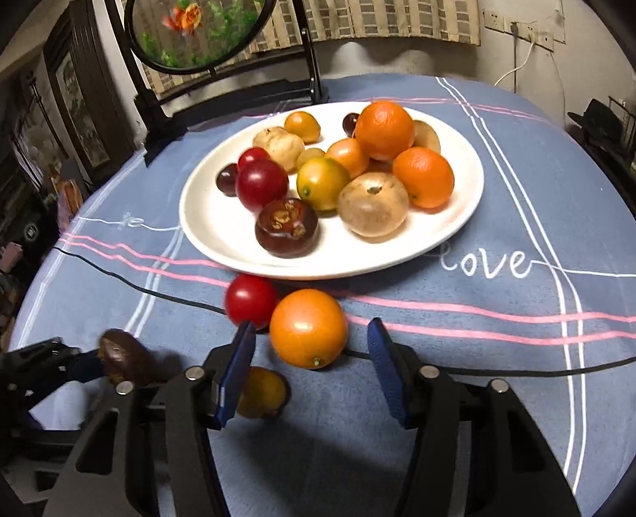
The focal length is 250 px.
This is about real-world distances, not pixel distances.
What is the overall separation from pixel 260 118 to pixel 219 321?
1.186 ft

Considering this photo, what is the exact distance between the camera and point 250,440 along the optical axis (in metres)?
0.099

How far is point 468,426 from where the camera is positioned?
0.269 ft

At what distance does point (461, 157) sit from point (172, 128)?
1.666 ft

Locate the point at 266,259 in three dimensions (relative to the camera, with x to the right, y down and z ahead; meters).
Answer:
(-0.032, 0.000, 0.156)

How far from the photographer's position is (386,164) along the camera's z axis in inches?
7.12

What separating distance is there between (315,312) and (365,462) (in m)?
0.076

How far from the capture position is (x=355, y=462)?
85 mm

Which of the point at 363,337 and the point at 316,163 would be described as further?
the point at 316,163

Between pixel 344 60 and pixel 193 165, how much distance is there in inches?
32.80

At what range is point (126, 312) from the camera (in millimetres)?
165

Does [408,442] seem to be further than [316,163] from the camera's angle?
No

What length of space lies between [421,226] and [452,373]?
93mm

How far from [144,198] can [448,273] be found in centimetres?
36.0

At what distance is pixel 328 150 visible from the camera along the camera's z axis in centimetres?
18.6

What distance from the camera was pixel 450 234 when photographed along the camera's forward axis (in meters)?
0.116

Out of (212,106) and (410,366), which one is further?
(212,106)

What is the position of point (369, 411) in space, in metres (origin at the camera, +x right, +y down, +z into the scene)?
(0.024, 0.071, 0.100)

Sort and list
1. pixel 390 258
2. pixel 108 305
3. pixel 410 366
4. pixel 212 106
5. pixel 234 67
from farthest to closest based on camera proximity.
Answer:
pixel 212 106
pixel 234 67
pixel 108 305
pixel 390 258
pixel 410 366

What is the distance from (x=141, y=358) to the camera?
0.100 meters

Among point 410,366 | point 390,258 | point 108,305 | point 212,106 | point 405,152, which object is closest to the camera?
point 410,366

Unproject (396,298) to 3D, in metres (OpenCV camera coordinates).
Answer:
(0.043, 0.022, 0.134)

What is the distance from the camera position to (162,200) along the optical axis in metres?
0.258
